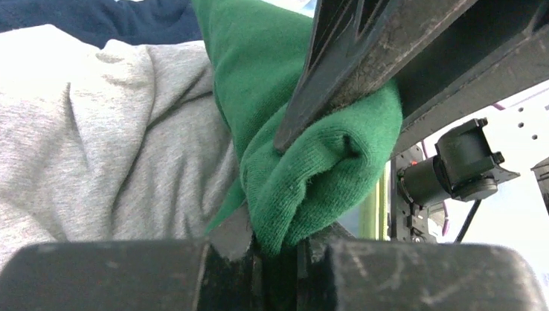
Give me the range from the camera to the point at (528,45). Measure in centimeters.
6.6
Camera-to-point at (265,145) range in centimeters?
10.2
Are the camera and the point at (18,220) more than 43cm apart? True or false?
False
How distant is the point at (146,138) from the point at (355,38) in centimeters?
18.3
